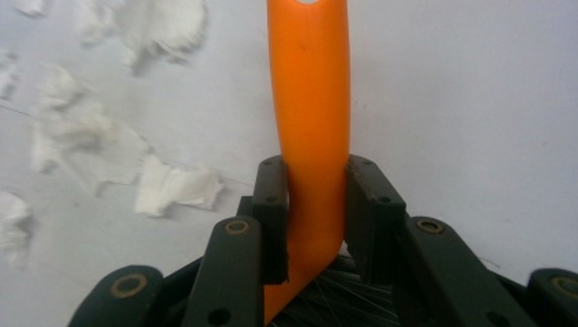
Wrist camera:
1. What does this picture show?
A black gripper holds an orange-handled brush over a pale surface with torn white scraps on it.
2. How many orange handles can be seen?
One orange handle.
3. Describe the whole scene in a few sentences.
A black two-fingered gripper is closed around an orange handle, with dark bristles visible at the bottom. Beneath it is a pale, whitish surface. Torn pieces of white, paper-like material are scattered on the left side.
4. What is the direct line distance between the surface at (483, 78) and the orange brush handle @ (310, 102)? Roughly is fine. Reply in plain English.
They're about 0.10 m apart.
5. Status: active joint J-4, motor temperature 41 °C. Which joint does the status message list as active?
The active joint is J-4.
6. Find out if the orange brush handle @ (310, 102) is farther than 0.036 m from the camera
True or false?
True.
